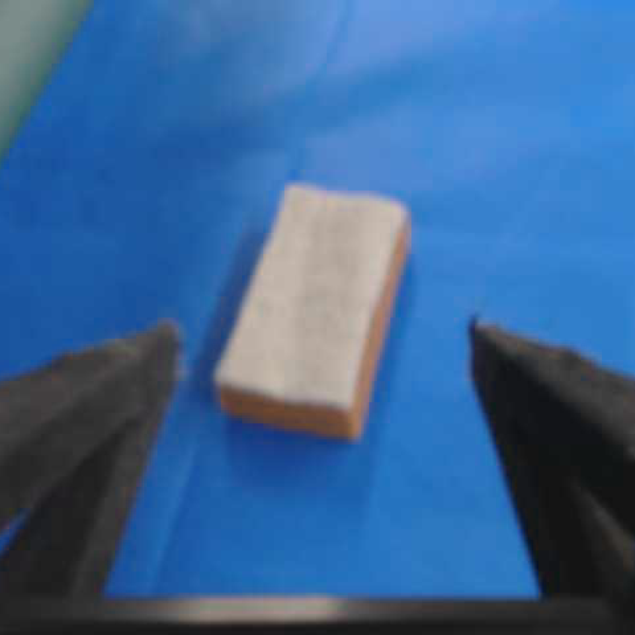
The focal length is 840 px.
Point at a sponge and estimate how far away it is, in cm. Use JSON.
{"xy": [316, 311], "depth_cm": 33.7}
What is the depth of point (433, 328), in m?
0.366
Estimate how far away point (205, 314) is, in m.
0.384
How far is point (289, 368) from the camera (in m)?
0.324
